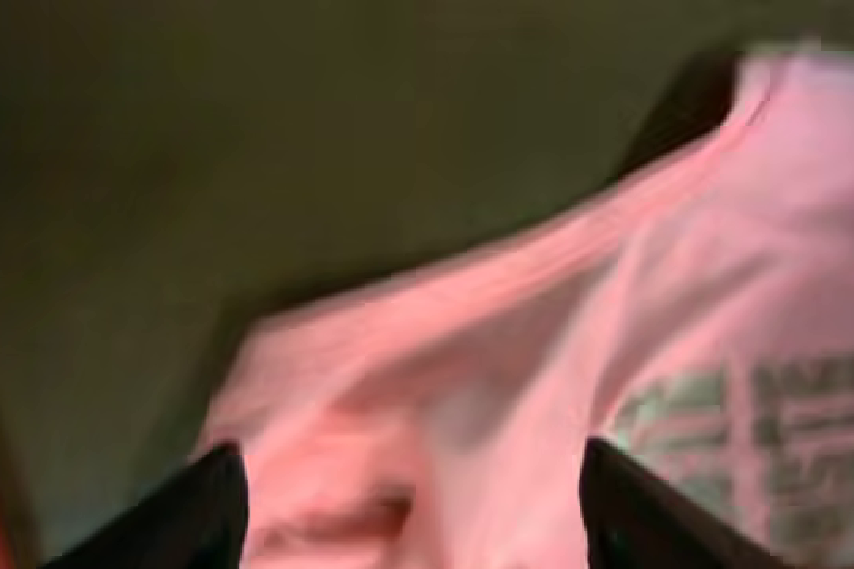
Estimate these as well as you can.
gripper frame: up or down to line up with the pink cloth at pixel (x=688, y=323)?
down
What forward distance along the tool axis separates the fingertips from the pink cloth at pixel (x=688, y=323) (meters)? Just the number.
0.125
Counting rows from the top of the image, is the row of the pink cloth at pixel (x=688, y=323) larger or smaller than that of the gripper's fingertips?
smaller
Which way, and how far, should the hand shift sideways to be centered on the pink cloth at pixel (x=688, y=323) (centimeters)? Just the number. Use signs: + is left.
-12.0
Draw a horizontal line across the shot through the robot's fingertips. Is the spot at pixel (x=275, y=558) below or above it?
below
